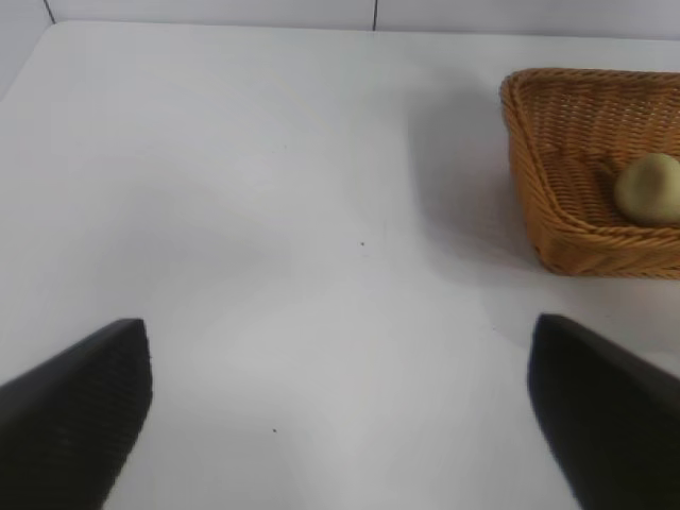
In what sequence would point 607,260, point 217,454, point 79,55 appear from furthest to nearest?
point 79,55 → point 607,260 → point 217,454

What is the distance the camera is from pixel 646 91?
0.500 meters

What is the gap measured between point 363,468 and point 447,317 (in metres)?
0.130

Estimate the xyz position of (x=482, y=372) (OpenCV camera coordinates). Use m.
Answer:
(0.096, 0.094, 0.390)

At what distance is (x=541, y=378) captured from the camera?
119 mm

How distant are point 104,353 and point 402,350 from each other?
1.026 feet

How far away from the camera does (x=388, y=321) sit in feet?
1.352

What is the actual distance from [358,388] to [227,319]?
109 millimetres

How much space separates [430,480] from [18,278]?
33.3 centimetres

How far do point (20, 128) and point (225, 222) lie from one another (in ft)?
0.775

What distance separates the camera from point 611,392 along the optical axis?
9.3cm

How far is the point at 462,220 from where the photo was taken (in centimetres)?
48.3

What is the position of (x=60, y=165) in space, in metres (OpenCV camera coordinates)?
(-0.260, -0.068, 0.500)

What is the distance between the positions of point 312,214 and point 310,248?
38 mm

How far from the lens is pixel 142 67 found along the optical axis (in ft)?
1.964

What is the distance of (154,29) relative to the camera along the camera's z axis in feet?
2.120

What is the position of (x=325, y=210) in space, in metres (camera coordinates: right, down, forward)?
(-0.019, -0.026, 0.482)

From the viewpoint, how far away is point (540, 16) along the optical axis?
67.1cm

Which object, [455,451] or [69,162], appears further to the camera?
[69,162]

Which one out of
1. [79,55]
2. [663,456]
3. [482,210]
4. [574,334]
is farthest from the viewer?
[79,55]

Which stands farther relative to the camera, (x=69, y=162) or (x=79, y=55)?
(x=79, y=55)

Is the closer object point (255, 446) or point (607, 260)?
point (255, 446)

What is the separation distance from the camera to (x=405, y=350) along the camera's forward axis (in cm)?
39.8
